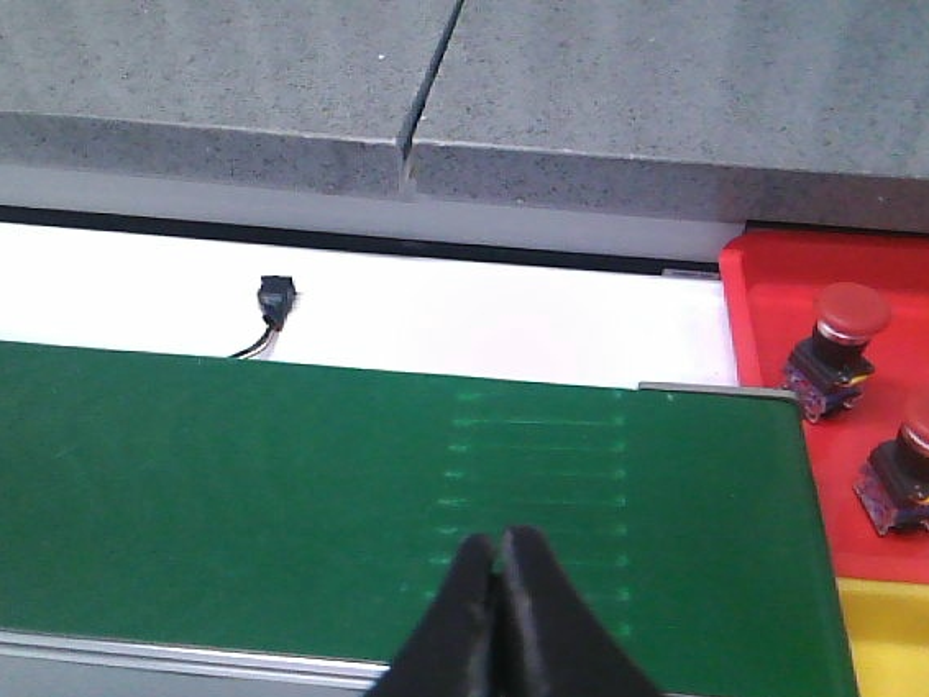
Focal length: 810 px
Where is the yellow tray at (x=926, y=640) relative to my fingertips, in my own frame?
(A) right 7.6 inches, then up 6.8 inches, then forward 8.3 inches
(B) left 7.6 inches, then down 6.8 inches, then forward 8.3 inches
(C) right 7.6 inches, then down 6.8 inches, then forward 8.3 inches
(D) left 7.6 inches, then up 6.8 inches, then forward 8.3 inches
(C)
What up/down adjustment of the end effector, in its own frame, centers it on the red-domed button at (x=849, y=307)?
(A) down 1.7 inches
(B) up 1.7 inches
(A)
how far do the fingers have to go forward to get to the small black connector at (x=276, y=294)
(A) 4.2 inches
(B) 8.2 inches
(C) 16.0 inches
(C)
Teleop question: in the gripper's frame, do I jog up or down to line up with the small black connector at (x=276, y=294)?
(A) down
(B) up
(A)
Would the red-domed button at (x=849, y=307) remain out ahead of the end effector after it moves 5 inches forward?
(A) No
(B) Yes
(B)
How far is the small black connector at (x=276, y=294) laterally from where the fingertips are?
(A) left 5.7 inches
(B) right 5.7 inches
(A)
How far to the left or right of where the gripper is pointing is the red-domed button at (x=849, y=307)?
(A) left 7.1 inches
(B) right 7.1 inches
(B)
